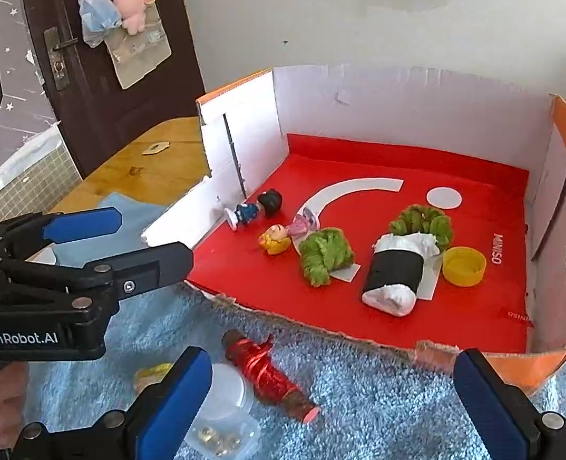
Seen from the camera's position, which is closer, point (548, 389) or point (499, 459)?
point (499, 459)

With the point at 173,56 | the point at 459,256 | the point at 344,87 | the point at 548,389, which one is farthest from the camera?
the point at 173,56

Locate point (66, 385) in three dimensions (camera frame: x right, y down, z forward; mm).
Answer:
(-179, 116, 196)

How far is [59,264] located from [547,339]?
45.9cm

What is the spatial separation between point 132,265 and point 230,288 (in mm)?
113

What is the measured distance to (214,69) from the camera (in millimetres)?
1532

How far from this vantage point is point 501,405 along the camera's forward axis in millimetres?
62

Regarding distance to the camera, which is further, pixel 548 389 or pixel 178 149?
pixel 178 149

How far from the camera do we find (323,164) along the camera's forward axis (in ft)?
1.131

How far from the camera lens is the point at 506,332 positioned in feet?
0.491

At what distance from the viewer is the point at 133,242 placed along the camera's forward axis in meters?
0.316

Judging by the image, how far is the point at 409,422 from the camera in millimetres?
138

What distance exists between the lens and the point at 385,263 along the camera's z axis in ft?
0.643

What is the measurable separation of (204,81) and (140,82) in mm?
420

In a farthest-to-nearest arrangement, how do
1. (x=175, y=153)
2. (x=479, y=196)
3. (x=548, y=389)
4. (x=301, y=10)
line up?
(x=301, y=10)
(x=175, y=153)
(x=479, y=196)
(x=548, y=389)

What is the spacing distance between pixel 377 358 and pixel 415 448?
5.9cm

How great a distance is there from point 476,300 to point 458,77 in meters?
0.188

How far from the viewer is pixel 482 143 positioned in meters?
0.247

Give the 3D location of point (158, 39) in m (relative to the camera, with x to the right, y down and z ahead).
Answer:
(-0.607, -0.891, 1.258)

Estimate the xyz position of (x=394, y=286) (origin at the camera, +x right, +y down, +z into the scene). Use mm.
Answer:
(63, 32, 176)

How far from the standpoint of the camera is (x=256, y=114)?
0.316 m

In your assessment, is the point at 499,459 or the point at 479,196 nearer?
the point at 499,459

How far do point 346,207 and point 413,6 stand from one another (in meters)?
1.095
